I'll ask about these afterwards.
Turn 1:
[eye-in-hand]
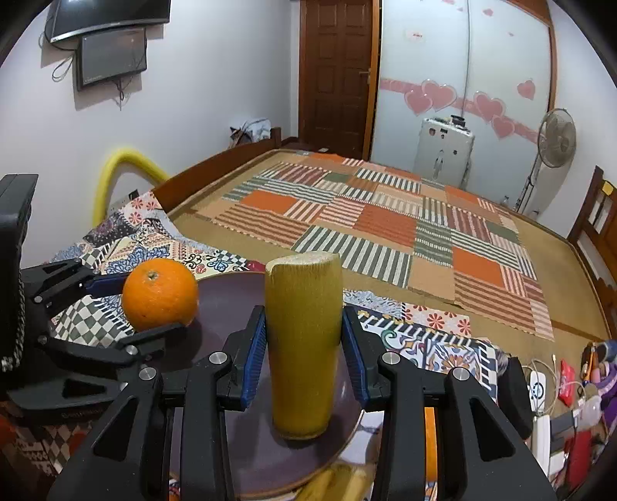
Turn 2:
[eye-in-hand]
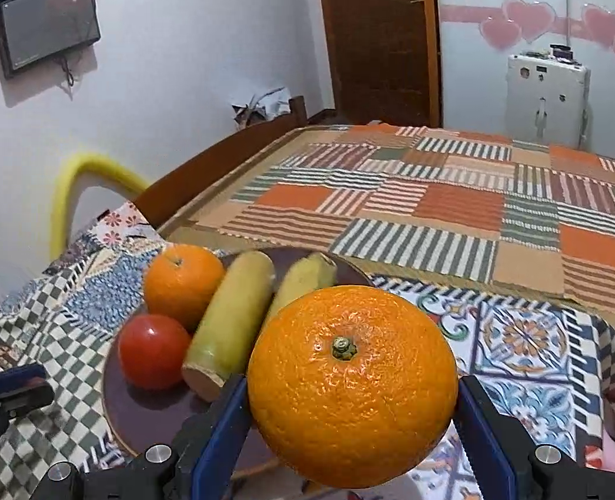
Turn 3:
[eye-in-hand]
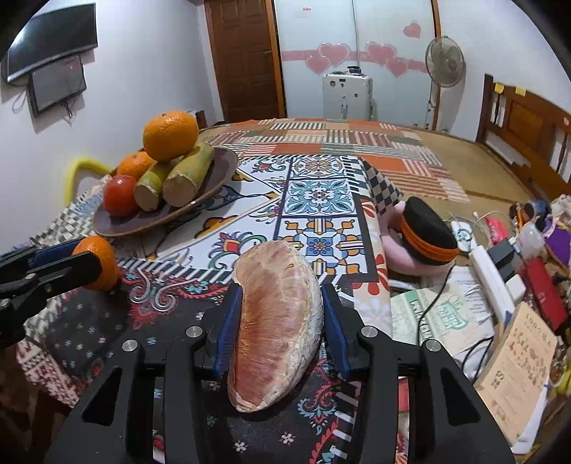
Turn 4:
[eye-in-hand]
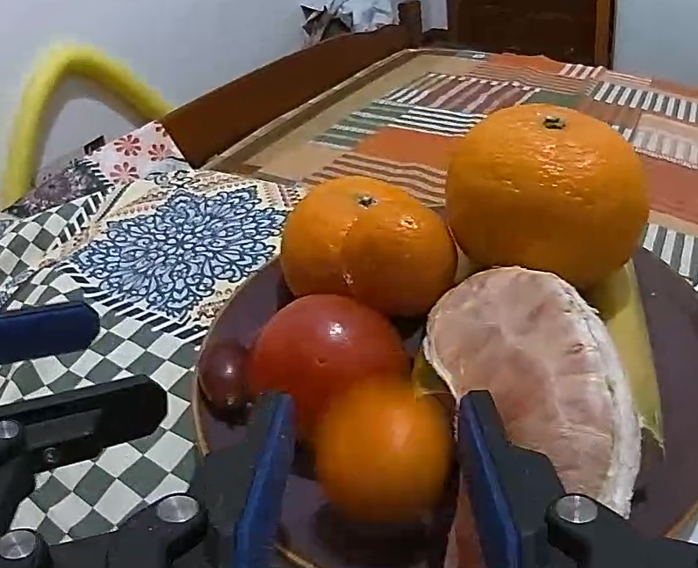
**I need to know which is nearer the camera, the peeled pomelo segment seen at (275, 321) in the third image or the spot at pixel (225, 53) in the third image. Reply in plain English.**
The peeled pomelo segment seen at (275, 321) in the third image is nearer.

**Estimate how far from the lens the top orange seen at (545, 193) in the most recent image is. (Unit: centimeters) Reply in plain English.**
Depth: 14.2 centimetres.

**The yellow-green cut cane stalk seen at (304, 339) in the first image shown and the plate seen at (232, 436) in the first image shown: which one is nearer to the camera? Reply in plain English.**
It looks like the yellow-green cut cane stalk is nearer.

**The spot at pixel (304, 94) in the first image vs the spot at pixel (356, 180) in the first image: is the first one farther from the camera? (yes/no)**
yes

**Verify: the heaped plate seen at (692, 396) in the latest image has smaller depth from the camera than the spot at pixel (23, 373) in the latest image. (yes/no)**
yes

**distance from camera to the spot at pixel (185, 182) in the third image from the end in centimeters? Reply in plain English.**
I'd estimate 93.7 centimetres.

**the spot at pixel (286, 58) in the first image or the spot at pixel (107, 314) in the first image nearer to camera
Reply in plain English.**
That would be the spot at pixel (107, 314) in the first image.

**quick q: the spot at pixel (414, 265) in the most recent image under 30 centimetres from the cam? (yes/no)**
yes

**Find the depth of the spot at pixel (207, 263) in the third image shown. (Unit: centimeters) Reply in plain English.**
I'd say 16.1 centimetres.

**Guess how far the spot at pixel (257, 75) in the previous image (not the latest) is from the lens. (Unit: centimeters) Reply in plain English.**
That's 211.9 centimetres.

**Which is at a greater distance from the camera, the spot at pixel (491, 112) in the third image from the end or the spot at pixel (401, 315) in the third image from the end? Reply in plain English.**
My answer is the spot at pixel (491, 112) in the third image from the end.

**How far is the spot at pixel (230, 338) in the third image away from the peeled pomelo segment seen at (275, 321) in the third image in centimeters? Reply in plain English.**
About 2.4 centimetres apart.

